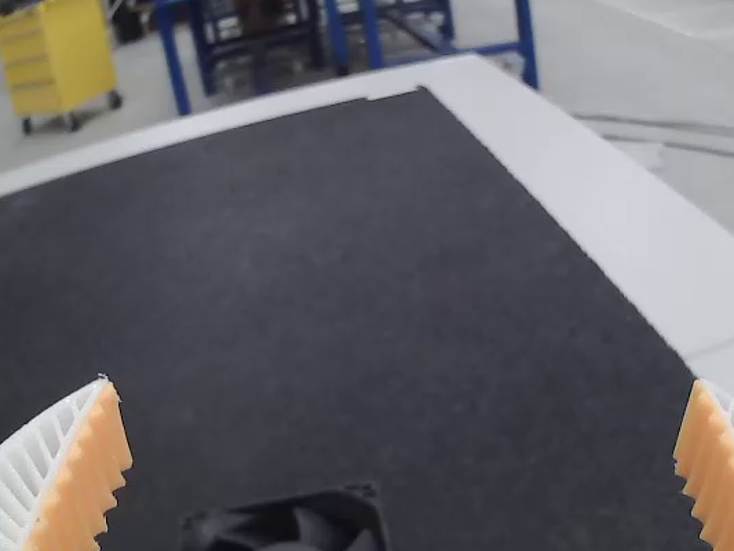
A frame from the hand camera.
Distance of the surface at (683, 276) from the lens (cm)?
approx. 50.4 centimeters
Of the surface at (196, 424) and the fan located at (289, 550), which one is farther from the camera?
the surface at (196, 424)
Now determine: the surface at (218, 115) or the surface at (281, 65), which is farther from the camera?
the surface at (281, 65)
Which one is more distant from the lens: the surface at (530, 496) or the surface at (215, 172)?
the surface at (215, 172)
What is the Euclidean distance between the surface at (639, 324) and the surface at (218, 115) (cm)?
approx. 79.1 centimeters
